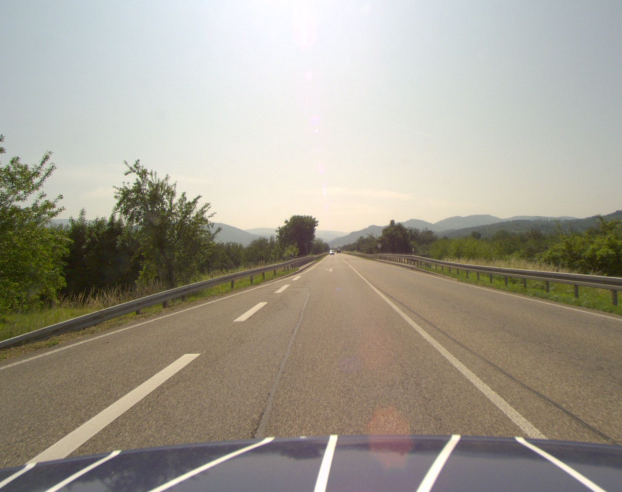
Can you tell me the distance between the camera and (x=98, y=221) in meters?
39.3

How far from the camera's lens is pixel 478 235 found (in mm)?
77364

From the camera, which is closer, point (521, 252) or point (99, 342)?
point (99, 342)

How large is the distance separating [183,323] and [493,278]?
1495cm

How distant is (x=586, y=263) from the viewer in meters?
21.0

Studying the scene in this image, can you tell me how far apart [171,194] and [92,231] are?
2709cm

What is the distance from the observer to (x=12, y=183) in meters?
10.2

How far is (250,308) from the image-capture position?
1132 cm

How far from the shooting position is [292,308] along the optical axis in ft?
35.5

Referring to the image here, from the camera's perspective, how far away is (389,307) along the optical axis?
33.0 feet

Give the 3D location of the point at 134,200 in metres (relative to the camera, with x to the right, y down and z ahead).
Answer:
(-8.09, -2.07, 17.40)

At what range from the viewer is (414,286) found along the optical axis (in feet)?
50.4

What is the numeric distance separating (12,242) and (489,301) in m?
12.9

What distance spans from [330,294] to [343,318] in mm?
4923

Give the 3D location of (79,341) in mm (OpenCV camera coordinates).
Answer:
(-4915, 2049, 8060)

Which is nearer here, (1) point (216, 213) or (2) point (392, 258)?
(2) point (392, 258)

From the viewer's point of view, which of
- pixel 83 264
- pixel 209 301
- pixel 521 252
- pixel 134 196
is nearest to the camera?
pixel 209 301

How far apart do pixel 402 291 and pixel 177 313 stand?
7.97 meters

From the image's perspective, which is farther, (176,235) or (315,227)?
(315,227)

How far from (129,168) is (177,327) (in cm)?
1173

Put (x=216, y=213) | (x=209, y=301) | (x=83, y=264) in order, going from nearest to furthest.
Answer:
(x=209, y=301) < (x=83, y=264) < (x=216, y=213)

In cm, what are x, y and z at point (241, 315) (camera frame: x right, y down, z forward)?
(-187, 192, 1014)

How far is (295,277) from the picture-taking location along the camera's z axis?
23.4m
